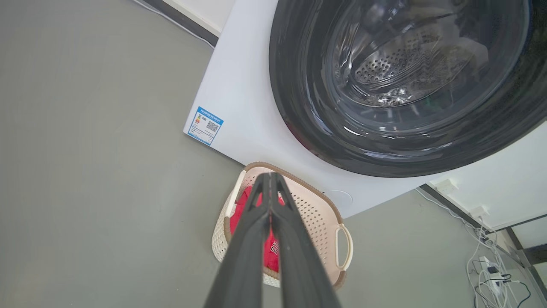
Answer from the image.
> Give me the depth of pixel <368, 149>.
17.5 inches
> Pixel <40, 235> or the basket at <319, 210>: which one is farther away from the camera?
the basket at <319, 210>
> How far back from the lens is pixel <86, 207>?
15.0 inches
> Camera-to-pixel <418, 20> range?
13.1 inches
> Of pixel <250, 79> and pixel <372, 40>, which lies nearer to the camera?
pixel <372, 40>
> What's the range from the camera to pixel <157, 232>?
16.4 inches
> Not the pixel distance, the real one: how far is pixel <40, 235> from the basket at <319, 210>?
22.1 inches
